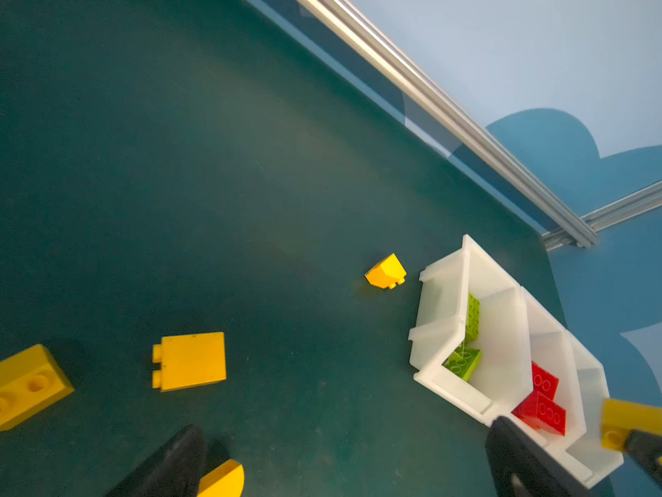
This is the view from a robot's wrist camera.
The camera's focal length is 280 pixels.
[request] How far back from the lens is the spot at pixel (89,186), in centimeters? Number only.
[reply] 22.8
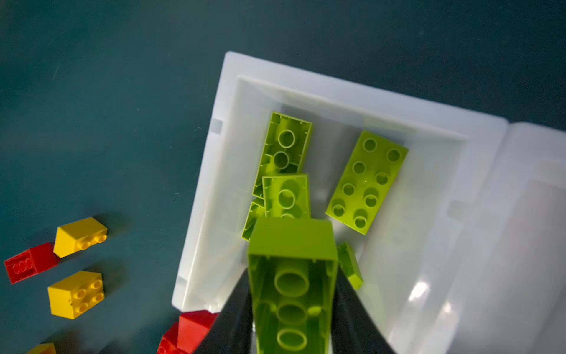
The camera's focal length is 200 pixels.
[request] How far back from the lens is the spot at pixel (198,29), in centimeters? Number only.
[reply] 18.6
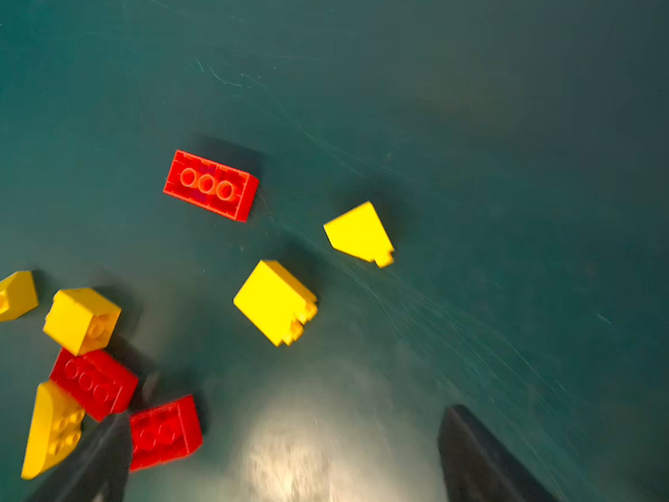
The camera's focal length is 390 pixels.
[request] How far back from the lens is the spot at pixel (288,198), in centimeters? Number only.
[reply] 27.1
